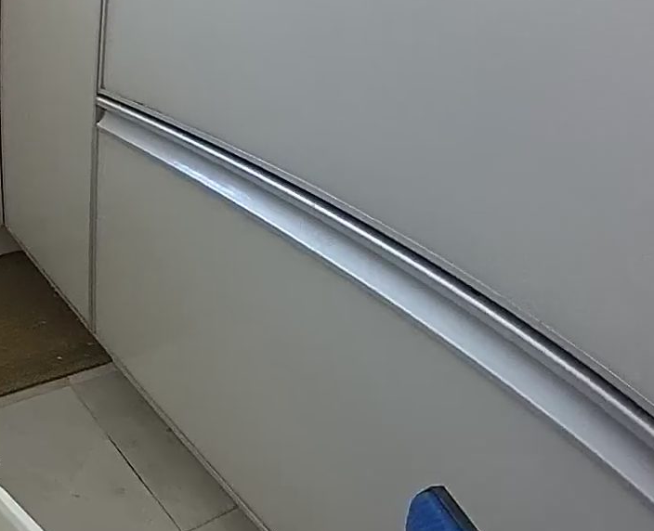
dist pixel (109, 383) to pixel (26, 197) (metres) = 0.337
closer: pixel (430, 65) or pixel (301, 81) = pixel (430, 65)
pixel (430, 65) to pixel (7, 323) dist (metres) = 0.800
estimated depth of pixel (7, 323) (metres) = 0.828
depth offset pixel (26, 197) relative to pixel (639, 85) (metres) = 0.592
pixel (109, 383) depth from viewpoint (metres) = 0.775
